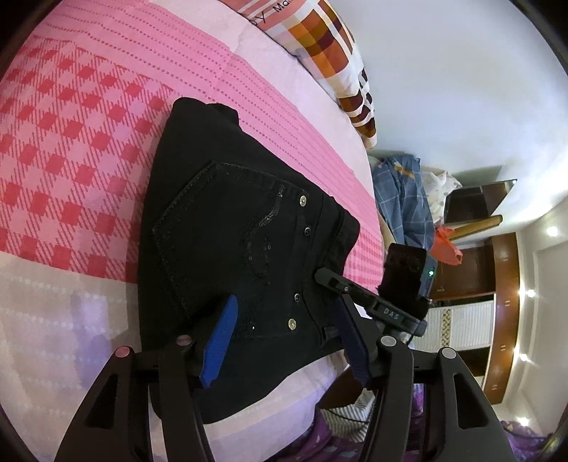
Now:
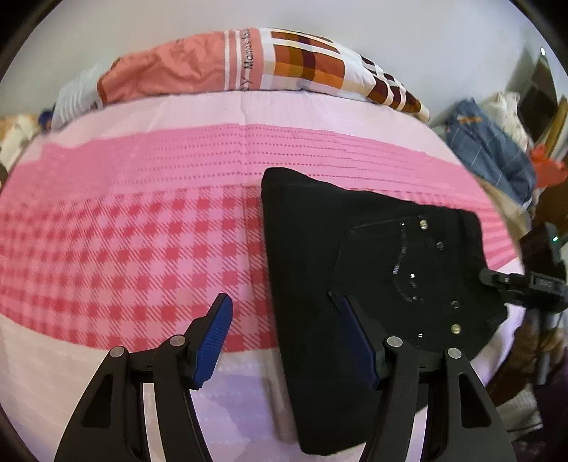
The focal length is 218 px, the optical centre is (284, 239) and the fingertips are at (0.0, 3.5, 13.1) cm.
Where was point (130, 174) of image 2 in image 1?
[104, 33]
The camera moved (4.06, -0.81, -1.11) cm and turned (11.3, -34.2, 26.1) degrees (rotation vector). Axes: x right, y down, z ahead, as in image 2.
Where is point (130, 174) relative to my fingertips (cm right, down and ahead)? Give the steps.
In image 1: (104, 33)
Lens distortion: too large to triangulate
Estimated depth: about 21.1 cm
Right of the camera: about -18.9 cm
Down from the camera: about -8.0 cm
From the fingertips = (right, down, depth) - fingertips = (-18.9, -8.0, 21.1) - (0.0, 3.5, 13.1) = (-18.9, -11.5, 8.0) cm
Between the fingers? no
